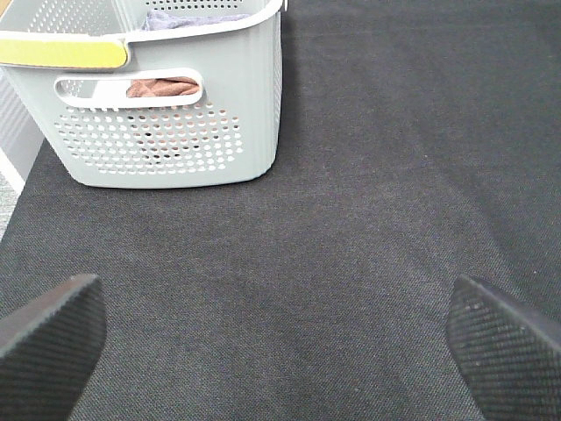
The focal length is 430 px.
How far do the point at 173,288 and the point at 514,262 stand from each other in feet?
1.003

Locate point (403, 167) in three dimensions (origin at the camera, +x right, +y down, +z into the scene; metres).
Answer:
(0.134, -0.026, 0.467)

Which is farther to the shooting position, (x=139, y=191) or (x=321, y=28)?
(x=321, y=28)

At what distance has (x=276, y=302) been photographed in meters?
0.375

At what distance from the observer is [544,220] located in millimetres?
414

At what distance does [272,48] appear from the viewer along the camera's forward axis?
358mm

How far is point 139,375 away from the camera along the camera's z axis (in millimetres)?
342

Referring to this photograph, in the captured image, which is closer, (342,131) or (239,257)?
(239,257)

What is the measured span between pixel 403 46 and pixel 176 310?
46.6 cm

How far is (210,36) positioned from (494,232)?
308 millimetres

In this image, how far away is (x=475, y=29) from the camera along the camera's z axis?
62.5 cm

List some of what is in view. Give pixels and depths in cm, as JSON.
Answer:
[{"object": "grey basket", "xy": [176, 105], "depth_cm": 36.3}]

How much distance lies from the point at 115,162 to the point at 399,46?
41.5 cm

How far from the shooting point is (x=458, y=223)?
41.8 cm

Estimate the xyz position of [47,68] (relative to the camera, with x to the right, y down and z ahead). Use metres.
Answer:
(-0.179, -0.095, 0.339)

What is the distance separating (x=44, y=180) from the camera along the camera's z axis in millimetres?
486

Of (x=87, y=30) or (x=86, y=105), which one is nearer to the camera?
(x=86, y=105)

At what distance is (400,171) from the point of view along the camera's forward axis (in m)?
0.463
